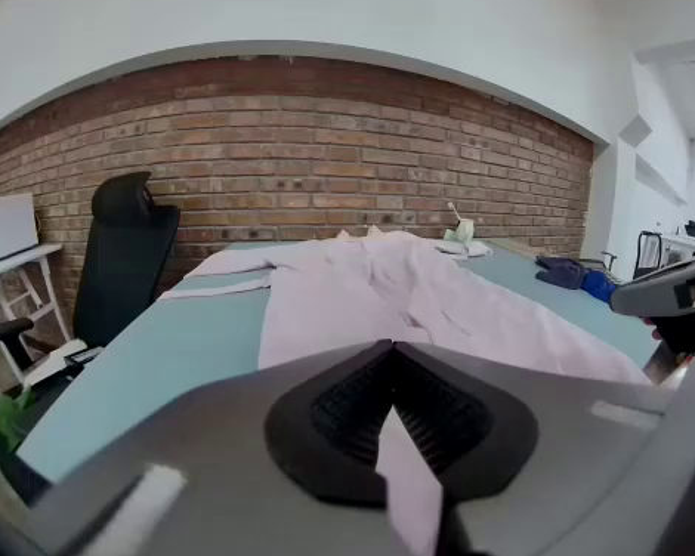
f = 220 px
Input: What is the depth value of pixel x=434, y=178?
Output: 31.3 inches
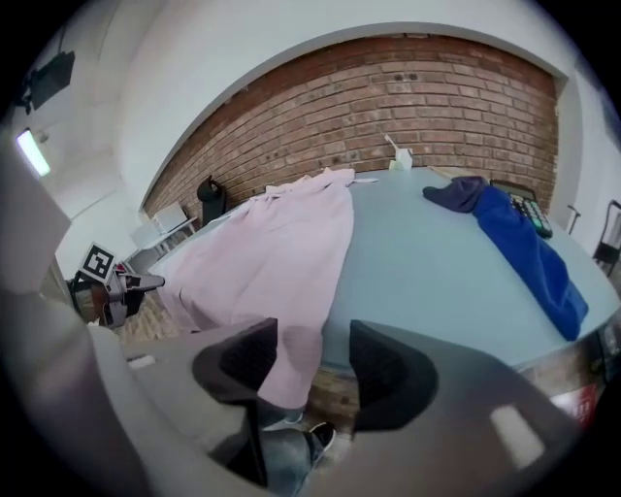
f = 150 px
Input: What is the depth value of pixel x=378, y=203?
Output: 11.8 inches
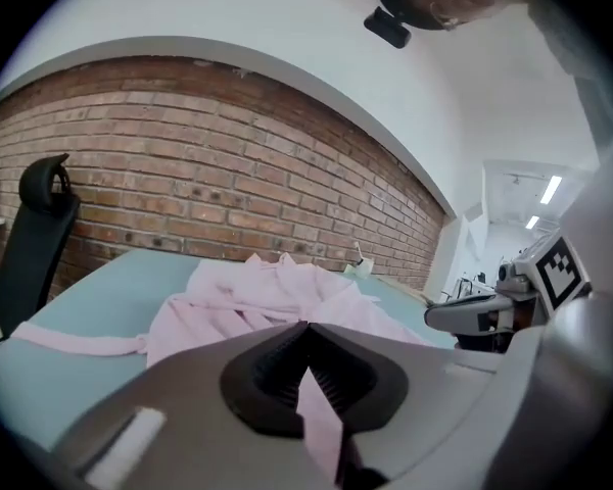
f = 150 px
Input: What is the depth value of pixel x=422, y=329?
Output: 12.6 inches
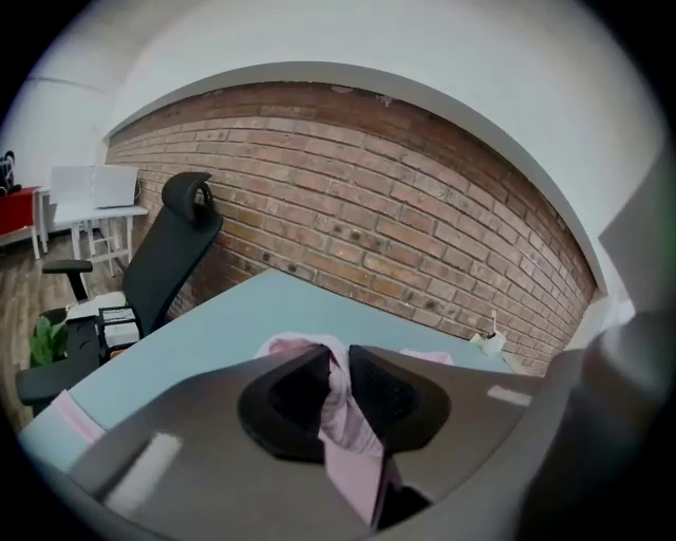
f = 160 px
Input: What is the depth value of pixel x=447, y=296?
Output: 19.5 inches
